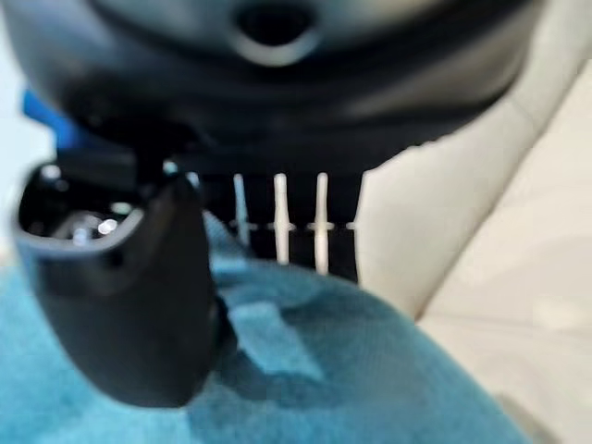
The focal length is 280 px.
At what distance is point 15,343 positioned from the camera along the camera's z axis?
9.2 centimetres

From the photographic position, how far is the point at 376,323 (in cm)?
11.6

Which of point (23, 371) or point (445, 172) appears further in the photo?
point (445, 172)

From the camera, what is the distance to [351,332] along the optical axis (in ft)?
0.367

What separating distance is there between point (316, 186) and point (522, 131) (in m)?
0.450

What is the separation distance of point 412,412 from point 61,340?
10.7 centimetres

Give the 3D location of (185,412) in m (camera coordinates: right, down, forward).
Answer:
(-0.035, 0.057, 0.088)

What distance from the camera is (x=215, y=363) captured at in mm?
96

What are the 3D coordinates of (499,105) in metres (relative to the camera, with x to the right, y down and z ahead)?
(0.286, -0.177, 0.392)

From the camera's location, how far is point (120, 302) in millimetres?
62

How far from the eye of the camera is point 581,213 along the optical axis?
11.93 inches

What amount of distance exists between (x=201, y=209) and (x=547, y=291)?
343 mm

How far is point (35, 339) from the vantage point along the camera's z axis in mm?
90

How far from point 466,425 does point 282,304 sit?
0.079 meters

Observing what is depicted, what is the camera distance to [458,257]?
1.204 ft

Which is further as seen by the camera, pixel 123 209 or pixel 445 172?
pixel 445 172

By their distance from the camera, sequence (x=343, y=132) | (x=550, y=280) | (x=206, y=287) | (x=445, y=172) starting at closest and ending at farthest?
(x=343, y=132) < (x=206, y=287) < (x=550, y=280) < (x=445, y=172)

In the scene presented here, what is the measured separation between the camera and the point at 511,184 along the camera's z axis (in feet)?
1.261

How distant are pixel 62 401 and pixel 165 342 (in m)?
0.049

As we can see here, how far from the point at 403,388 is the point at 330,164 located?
8.9cm

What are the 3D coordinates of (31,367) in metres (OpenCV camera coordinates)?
(-0.085, 0.044, 0.089)

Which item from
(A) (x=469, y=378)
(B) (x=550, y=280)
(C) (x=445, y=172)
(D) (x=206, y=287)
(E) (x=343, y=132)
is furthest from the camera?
(C) (x=445, y=172)

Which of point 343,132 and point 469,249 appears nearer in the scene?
point 343,132
